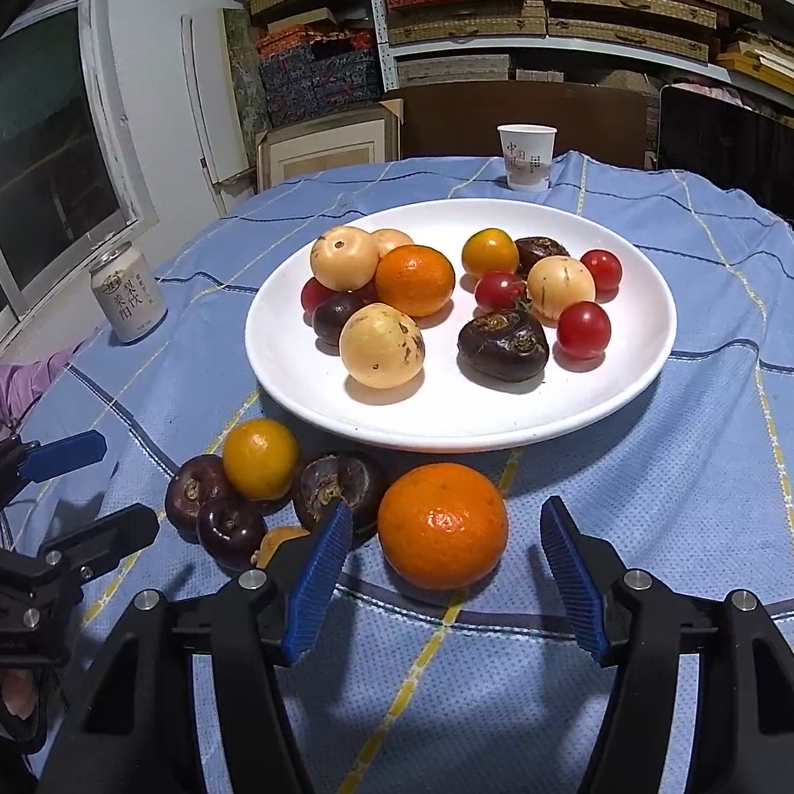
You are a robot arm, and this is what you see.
**Question:** I'm wondering whether the round orange mandarin is less wide than 0.02 meters. Yes or no?
**Answer:** no

**Question:** Tell me the distance from the viewpoint to the white oval plate. Roughly is fine.
**Answer:** around 0.16 meters

**Question:** What's the straight distance from the round orange mandarin at x=443, y=525 over to the white oval plate at x=646, y=368? Roughly is fine.
**Answer:** around 0.11 meters

**Question:** How far into the scene is the blue checked tablecloth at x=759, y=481, counting from the camera? Roughly is fine.
**Answer:** around 0.14 meters

